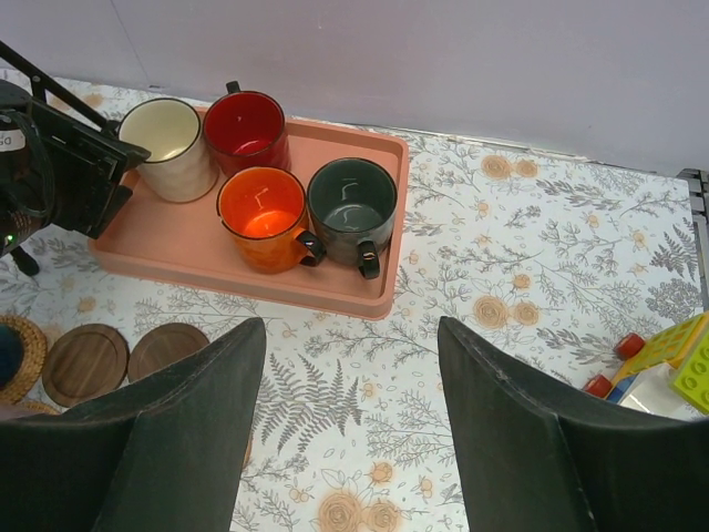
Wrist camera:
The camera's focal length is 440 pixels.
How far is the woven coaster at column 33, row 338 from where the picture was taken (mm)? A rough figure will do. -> 471
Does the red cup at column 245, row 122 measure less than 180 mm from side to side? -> Yes.
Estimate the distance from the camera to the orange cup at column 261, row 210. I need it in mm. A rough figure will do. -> 507
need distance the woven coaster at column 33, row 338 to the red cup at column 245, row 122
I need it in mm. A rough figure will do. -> 336
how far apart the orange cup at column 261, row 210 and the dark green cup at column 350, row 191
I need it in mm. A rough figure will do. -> 108
